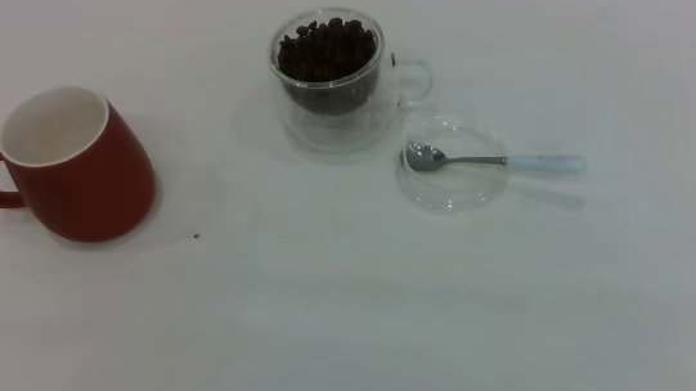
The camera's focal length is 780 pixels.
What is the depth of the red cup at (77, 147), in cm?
55.6
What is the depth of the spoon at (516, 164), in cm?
59.3
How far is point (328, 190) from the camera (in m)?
0.599
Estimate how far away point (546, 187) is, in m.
0.587
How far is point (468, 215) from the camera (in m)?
0.579
